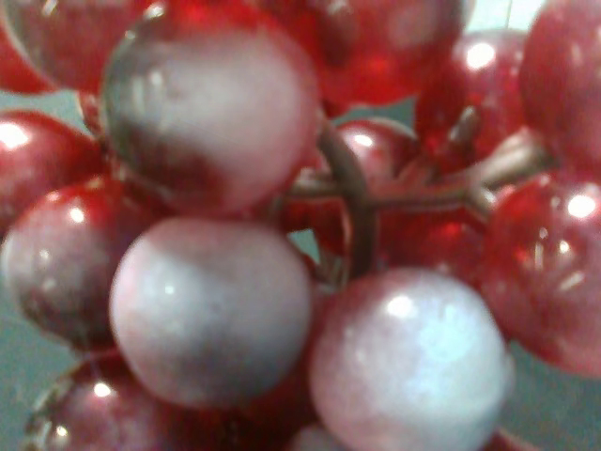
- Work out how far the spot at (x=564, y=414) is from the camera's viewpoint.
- The distance from the camera to the spot at (x=564, y=414) is 344mm.
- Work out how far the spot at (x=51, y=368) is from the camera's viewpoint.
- The distance from the camera to the spot at (x=51, y=368) is 368mm.
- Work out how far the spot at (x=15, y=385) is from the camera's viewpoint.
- The distance from the camera to the spot at (x=15, y=385) is 361mm.
